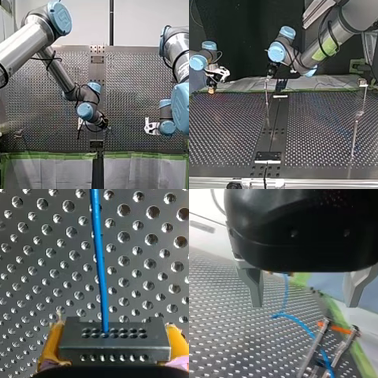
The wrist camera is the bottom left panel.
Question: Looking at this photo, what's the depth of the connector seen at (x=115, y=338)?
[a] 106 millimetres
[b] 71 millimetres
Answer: [a] 106 millimetres

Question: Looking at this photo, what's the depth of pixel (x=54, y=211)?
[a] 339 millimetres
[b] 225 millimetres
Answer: [b] 225 millimetres

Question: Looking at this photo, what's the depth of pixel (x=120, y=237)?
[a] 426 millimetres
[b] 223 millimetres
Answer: [b] 223 millimetres

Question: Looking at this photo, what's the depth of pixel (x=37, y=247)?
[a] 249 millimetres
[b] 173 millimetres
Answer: [a] 249 millimetres

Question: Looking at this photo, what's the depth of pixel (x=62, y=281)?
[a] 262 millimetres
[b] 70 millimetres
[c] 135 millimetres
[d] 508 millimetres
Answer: [a] 262 millimetres

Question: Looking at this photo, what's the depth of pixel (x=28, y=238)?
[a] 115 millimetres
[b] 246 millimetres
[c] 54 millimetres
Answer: [b] 246 millimetres

